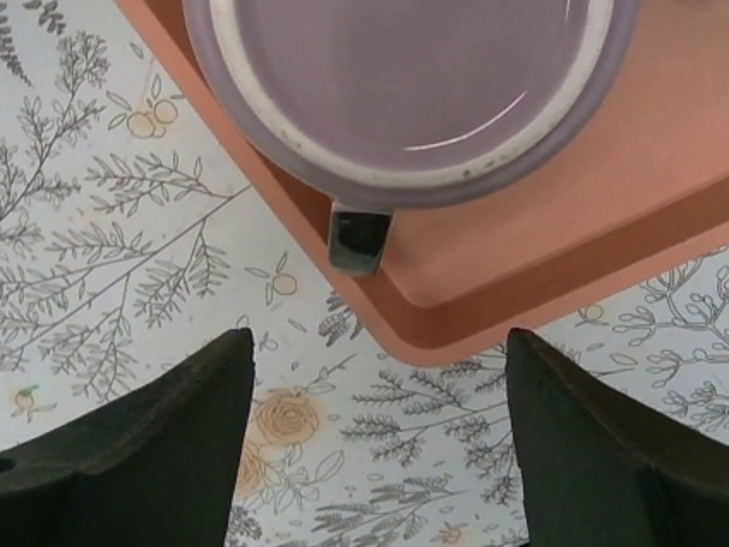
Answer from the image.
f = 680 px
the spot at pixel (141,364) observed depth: 28.2 centimetres
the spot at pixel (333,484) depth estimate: 30.4 centimetres
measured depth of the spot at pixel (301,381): 28.0 centimetres
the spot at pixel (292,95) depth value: 12.3 centimetres
